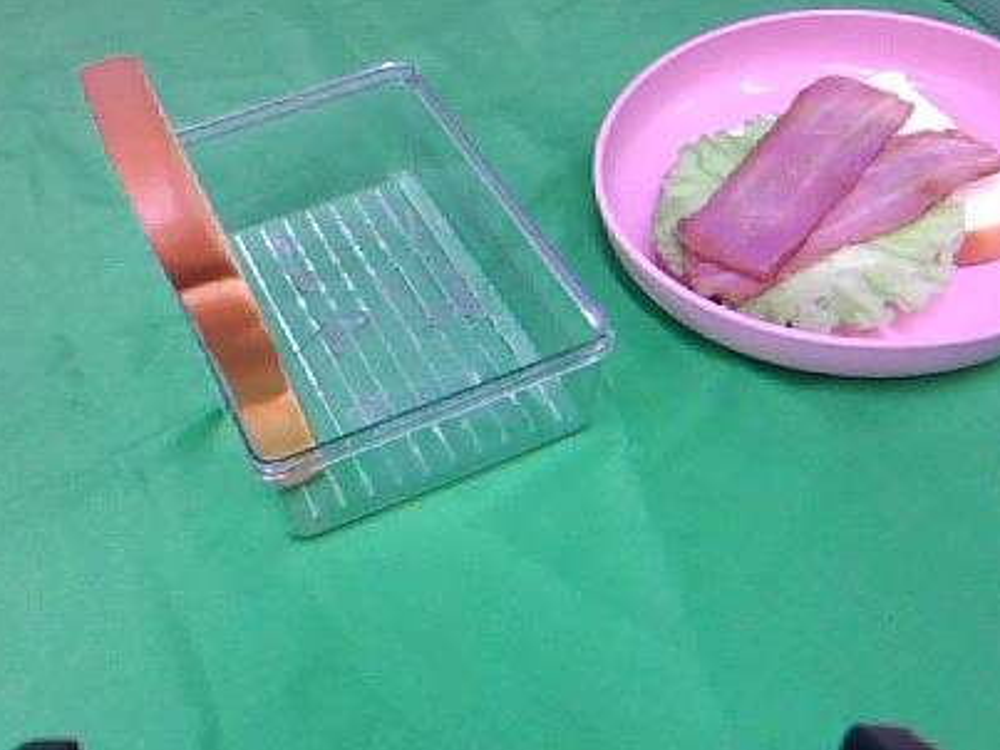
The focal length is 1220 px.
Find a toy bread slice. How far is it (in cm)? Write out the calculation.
Pixel: (177, 217)
Endpoints: (167, 272), (227, 243)
Apparent span = √((227 - 167)² + (272 - 243)²) = 67 px
Real span ≈ 2.0 cm
Depth = focal length × real span / apparent span = 1220 × 2.0 / 67 = 36.4 cm
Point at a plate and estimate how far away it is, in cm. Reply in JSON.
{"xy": [740, 73], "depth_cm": 55.9}
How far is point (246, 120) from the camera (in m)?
0.519
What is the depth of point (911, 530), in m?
0.423
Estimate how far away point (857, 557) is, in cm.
41.7
